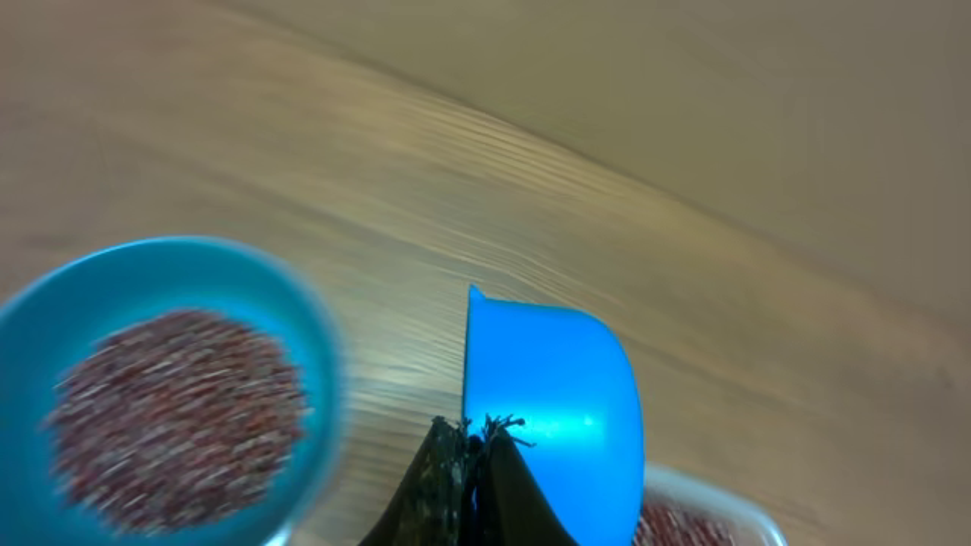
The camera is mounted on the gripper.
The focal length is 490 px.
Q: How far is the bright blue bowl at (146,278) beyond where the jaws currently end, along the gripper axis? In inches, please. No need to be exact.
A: 7in.
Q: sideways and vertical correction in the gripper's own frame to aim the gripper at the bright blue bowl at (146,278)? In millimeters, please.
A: 187mm to the left / 45mm down.
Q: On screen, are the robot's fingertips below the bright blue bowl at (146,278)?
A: Yes.
